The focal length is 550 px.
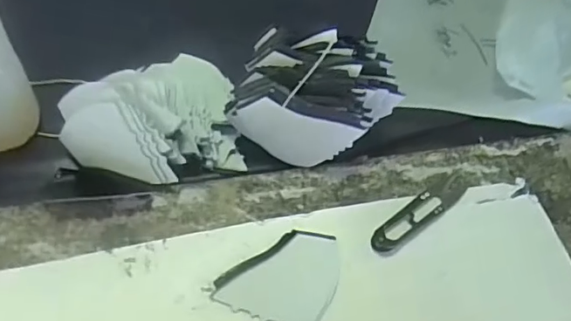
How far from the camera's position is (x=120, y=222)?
0.400m

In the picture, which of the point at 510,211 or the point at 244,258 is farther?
the point at 510,211

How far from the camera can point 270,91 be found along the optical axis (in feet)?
1.377

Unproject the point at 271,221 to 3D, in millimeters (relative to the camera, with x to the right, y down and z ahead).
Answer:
(-10, 46, 410)

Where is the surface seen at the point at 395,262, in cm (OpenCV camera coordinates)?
(8.0, 7.5, 40.4)

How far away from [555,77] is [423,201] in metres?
0.222

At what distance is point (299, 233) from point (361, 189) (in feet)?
0.221

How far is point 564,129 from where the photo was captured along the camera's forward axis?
1.658 ft

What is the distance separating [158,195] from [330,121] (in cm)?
14.1

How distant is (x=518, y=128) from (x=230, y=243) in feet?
0.924

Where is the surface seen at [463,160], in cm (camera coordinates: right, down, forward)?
(15.1, 0.0, 47.0)

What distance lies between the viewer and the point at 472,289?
0.397 meters

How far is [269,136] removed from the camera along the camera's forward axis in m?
0.438

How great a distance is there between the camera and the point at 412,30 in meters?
0.588

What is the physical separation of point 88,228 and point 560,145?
40.3cm

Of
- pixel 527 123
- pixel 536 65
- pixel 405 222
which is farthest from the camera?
pixel 536 65

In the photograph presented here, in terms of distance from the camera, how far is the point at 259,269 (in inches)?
15.27

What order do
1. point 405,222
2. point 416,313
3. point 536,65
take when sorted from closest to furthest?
1. point 416,313
2. point 405,222
3. point 536,65

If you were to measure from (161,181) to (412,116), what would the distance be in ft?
0.789

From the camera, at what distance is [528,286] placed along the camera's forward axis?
0.398 m

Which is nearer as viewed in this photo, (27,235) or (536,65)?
(27,235)

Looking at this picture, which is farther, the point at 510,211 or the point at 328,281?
the point at 510,211

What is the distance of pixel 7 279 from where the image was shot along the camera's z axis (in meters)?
0.366
